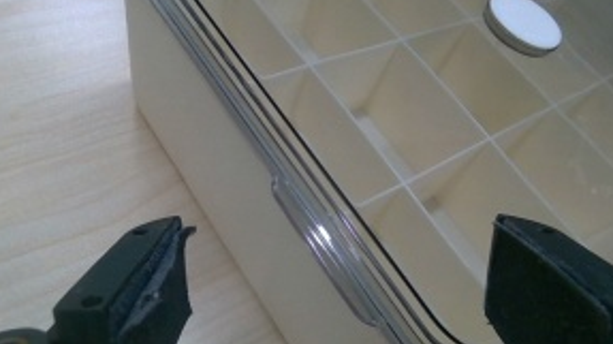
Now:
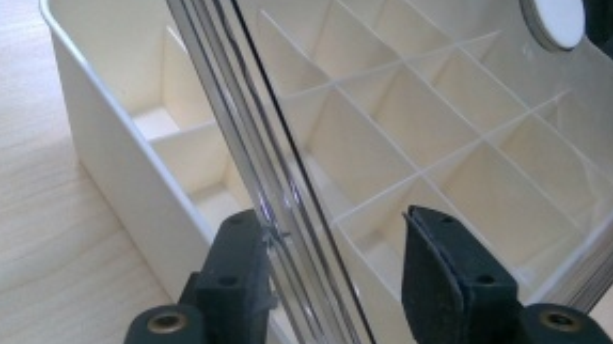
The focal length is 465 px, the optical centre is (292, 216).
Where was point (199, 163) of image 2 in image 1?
hidden
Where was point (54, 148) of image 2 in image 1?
[113, 96]
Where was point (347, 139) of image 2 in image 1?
[411, 102]
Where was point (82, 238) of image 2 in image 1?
[142, 189]
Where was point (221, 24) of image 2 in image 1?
moved
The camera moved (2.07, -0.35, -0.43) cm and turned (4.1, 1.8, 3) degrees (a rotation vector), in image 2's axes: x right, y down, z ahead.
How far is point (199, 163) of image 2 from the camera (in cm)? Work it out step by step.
Match in image 1: hidden, so can't triangulate
Estimated depth ≈ 20.8 cm
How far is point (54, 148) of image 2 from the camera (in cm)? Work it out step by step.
Match in image 1: (113, 96)
Lens distortion: small
With the camera's turn undone = (113, 96) rotated by (-4.1, -1.8, -3) degrees = (94, 139)
Parallax in x = 94 - 54 = 40 px
Pixels from centre = 94 - 292 = -198 px
Depth = (focal length · move right - pixels from centre · move ahead) / parallax = (465 · 2.07 - (-198) · (-0.43)) / 40 = (962.55 - 85.14) / 40 = 877.41 / 40 = 21.9 cm
